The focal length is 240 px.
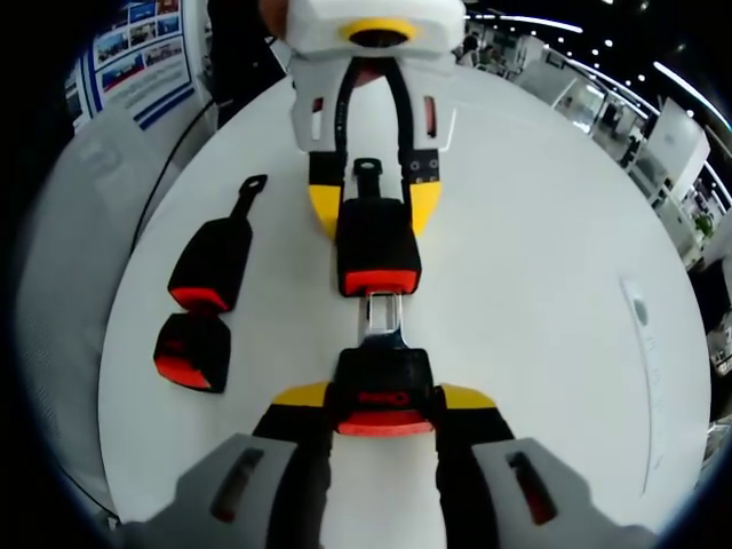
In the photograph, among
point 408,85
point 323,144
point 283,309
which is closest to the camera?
point 408,85

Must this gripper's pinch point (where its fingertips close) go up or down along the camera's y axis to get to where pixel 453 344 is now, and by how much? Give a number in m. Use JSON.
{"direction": "up", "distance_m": 0.020}

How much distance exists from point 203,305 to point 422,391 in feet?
0.47

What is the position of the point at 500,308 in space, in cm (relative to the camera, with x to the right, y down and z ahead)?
(9.2, 2.1, 15.9)

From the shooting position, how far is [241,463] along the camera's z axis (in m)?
0.05

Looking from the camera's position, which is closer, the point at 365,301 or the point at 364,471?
the point at 364,471

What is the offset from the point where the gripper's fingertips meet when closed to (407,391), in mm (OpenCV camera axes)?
(12, -9, -20)

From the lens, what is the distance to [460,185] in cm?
23.1

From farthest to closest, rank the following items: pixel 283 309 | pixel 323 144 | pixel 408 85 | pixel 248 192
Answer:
pixel 248 192 → pixel 283 309 → pixel 323 144 → pixel 408 85

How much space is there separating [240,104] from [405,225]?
63.55 inches

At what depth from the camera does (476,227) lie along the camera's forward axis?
200 millimetres

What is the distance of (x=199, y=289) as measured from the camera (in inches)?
4.82

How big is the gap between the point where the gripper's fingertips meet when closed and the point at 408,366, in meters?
0.03

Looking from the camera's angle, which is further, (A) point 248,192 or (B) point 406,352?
(A) point 248,192

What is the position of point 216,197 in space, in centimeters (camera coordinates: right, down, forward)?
(-17.3, -9.1, 21.3)

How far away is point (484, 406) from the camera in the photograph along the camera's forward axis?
0.08 m

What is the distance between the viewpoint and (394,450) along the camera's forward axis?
0.11 meters

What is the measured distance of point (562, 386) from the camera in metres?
0.13

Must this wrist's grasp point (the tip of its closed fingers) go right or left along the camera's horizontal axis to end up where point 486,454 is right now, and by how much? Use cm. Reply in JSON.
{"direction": "right", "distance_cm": 3.0}

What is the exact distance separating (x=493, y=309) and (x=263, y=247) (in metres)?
0.18

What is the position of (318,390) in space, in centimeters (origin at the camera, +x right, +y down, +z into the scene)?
(-2.4, 4.7, 9.3)

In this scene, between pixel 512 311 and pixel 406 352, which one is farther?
pixel 512 311

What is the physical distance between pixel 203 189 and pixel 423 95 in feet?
0.85

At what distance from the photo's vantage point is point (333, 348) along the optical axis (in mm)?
142

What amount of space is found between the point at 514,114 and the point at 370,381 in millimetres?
666

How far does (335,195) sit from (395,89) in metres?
0.08

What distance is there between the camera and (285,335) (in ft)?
0.47
